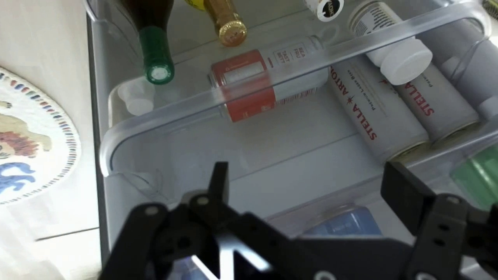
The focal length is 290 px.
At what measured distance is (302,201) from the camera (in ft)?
1.03

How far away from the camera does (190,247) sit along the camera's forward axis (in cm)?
11.6

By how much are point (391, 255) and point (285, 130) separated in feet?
0.91

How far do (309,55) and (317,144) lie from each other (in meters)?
0.12

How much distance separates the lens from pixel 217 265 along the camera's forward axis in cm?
10.3

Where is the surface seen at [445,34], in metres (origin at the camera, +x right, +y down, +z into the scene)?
(0.211, -0.116, 0.310)

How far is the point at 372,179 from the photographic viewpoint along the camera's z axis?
229 millimetres

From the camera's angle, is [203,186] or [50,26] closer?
[203,186]

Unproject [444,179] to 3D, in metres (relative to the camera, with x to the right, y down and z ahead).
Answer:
(0.158, 0.031, 0.233)

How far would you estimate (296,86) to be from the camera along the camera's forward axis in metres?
0.29

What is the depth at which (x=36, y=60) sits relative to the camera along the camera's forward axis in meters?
1.21

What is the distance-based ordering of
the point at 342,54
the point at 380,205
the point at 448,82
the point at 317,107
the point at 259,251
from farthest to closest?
the point at 317,107 → the point at 448,82 → the point at 342,54 → the point at 380,205 → the point at 259,251

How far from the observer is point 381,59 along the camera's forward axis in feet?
0.93

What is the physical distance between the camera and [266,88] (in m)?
0.26

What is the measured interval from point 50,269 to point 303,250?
3.70 meters

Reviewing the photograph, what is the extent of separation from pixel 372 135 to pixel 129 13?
29.2 cm

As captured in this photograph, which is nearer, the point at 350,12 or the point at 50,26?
the point at 350,12

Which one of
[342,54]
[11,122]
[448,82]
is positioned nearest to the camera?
[342,54]

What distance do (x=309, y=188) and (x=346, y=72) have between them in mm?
138

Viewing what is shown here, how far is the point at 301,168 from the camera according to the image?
335 mm

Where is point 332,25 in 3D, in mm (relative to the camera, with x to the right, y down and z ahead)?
(88, -125, 309)

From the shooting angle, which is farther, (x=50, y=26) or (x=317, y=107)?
(x=50, y=26)

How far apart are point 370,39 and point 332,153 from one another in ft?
0.43
